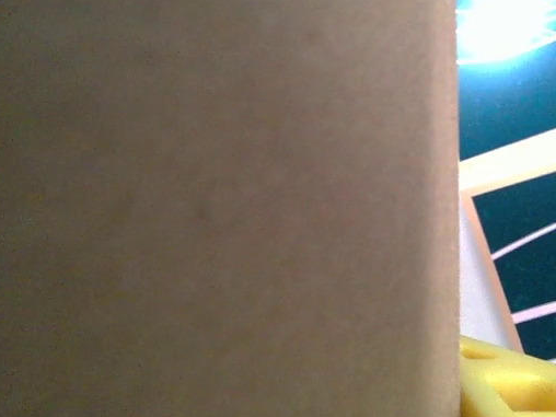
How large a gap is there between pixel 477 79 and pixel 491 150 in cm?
8.4

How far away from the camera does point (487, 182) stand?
0.479 m

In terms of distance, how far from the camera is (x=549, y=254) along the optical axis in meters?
0.449

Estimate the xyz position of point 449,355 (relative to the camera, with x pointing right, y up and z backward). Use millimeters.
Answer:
(25, -21, -62)

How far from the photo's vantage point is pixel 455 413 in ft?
0.215

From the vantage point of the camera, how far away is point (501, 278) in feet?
1.563

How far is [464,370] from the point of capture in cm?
6.9

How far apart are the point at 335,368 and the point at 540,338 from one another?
50.6 centimetres

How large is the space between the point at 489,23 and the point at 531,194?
0.650 ft

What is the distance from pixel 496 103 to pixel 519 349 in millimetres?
278

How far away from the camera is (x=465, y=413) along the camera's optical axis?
0.063 m

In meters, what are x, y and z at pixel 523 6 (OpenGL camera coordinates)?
(0.269, 0.221, -0.448)

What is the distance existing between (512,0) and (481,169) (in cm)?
18.9

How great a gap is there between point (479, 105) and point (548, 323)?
0.252 meters

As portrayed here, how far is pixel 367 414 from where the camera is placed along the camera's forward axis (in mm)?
57

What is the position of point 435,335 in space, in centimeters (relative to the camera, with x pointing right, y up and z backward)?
(2.2, -1.8, -6.0)

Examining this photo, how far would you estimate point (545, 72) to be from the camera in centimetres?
44.1

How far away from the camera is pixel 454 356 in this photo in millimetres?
64
